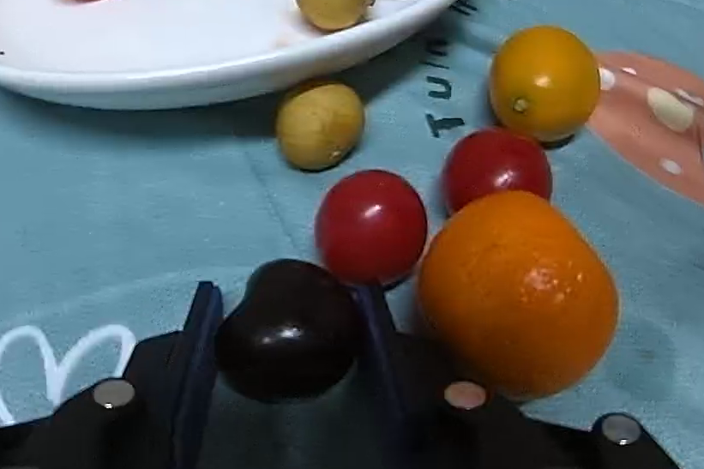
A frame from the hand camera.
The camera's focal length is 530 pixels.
In reality, the small yellow fruit @ 321,117 is 25mm wide.
Relative to the camera, the small yellow fruit @ 321,117 sits at a depth of 148mm.
In camera coordinates, the small orange fruit @ 522,299 has a depth of 86mm.
